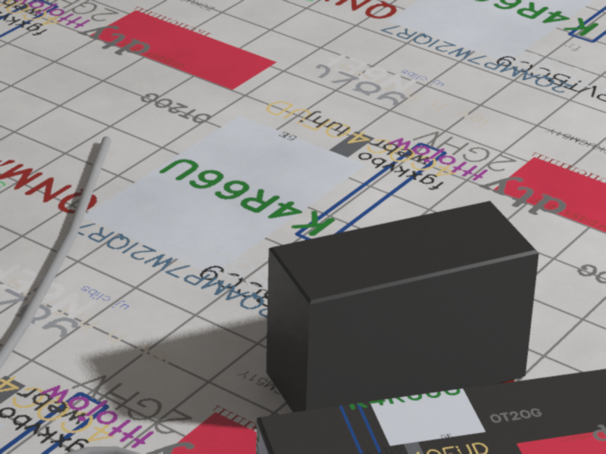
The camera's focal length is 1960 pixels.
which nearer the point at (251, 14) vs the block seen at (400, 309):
block seen at (400, 309)
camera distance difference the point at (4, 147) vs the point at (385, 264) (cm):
18.9
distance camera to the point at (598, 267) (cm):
87.7
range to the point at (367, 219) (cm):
90.5
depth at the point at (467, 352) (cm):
78.6
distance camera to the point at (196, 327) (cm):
83.1
